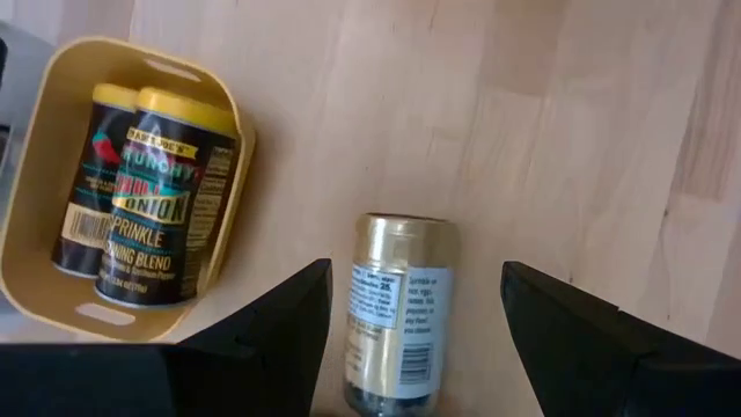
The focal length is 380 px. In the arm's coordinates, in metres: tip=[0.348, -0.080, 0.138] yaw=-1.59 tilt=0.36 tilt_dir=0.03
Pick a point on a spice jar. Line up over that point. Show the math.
Spice jar: at (400, 313)
Where the gripper would land: (397, 251)
Gap right in the image ~ 0.002 m
Gap up in the image ~ -0.033 m
Image right, in the arm's axes = (cos(yaw), sin(yaw)) = (cos(-1.59), sin(-1.59)) = (-0.019, -1.000)
Image up, in the arm's axes = (-sin(yaw), cos(yaw)) = (1.000, -0.019)
Move = gap right * image right + gap up * image up = 0.002 * (-0.019, -1.000) + (-0.033) * (1.000, -0.019) = (-0.033, -0.001) m
Goal = tip + move = (0.348, -0.080) + (-0.033, -0.001) = (0.315, -0.081) m
Distance to move = sqrt((-0.033)**2 + (-0.001)**2) = 0.033 m
Already lined up (within 0.02 m)? 0.033 >= 0.02, so no
